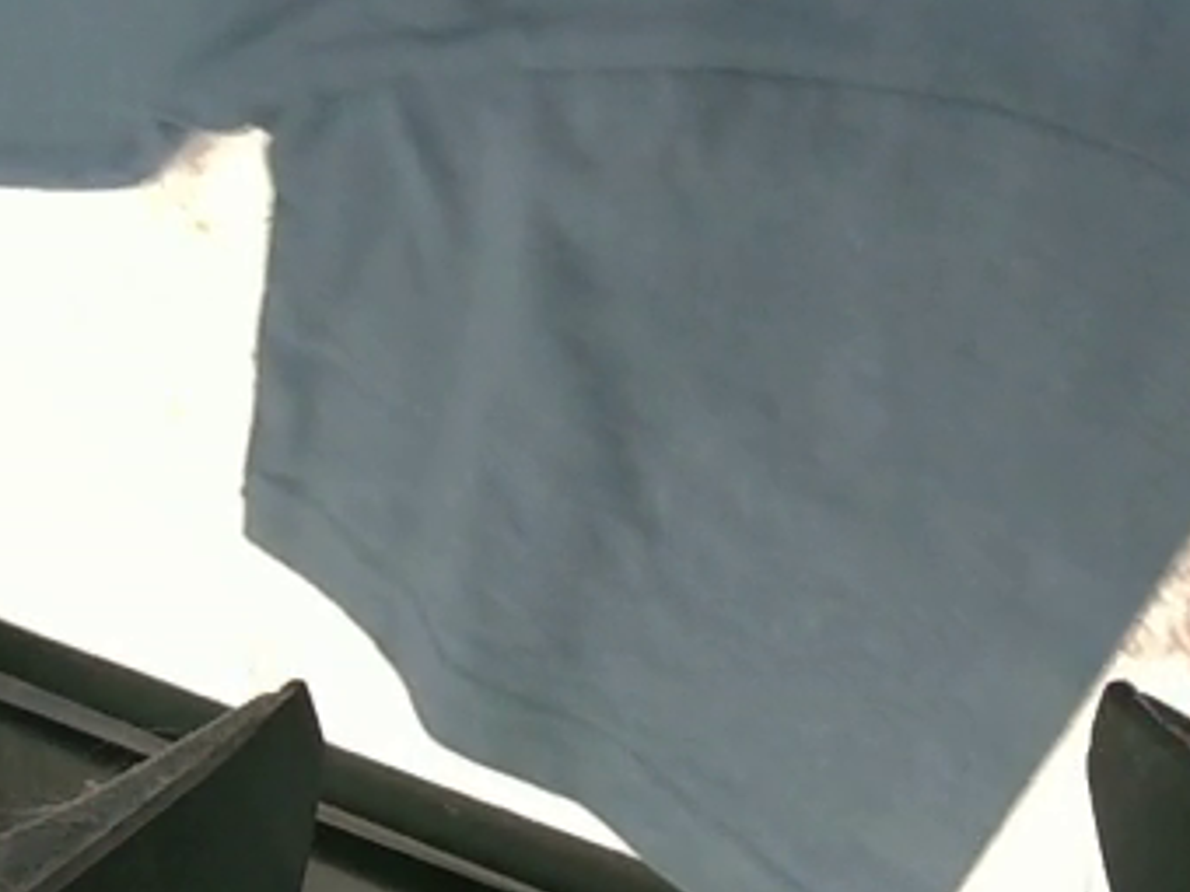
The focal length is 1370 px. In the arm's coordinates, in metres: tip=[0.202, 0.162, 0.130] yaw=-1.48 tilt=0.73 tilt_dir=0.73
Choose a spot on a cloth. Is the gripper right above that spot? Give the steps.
Cloth: at (831, 117)
Going straight down, the gripper lands at: (1013, 476)
Error right in the picture: about -0.036 m
Error up in the picture: about 0.064 m
Picture right, in the arm's axes = (cos(yaw), sin(yaw)) = (cos(-1.48), sin(-1.48)) = (0.091, -0.996)
Picture up, in the arm's axes = (-sin(yaw), cos(yaw)) = (0.996, 0.091)
Move = error right * picture right + error up * picture up = -0.036 * (0.091, -0.996) + 0.064 * (0.996, 0.091) = (0.060, 0.042) m
Goal = tip + move = (0.202, 0.162) + (0.060, 0.042) = (0.262, 0.204) m
Length of the move = sqrt(0.060^2 + 0.042^2) = 0.073 m
Lined up (within 0.02 m)? 0.073 >= 0.02, so no
